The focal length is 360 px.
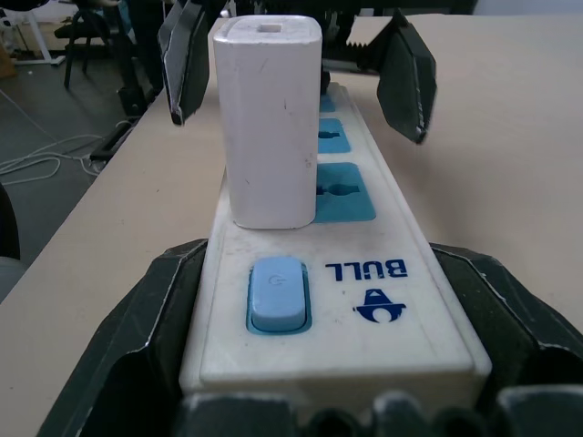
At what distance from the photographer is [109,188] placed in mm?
191

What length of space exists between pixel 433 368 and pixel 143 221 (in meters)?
0.143

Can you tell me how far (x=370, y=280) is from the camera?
3.08 inches

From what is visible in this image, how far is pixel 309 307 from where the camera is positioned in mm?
73

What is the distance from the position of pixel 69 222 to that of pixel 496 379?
17.6 centimetres

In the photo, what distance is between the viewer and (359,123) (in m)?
0.151

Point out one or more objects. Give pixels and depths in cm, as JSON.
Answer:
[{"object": "blue switch", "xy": [275, 292], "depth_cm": 7.3}]

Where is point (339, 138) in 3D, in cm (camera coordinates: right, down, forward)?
(2.0, -3.1, 14.1)

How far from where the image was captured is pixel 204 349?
0.065 meters

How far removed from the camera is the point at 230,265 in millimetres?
84

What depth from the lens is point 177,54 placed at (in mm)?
115

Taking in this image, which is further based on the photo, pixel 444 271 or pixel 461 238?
pixel 461 238

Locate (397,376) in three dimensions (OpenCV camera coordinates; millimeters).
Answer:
(19, 28, 62)

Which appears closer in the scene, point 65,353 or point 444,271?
point 444,271

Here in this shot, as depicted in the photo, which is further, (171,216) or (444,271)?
(171,216)

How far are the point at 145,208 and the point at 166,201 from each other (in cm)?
1.0

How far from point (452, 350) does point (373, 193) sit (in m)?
0.054

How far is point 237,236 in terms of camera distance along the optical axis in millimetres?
93
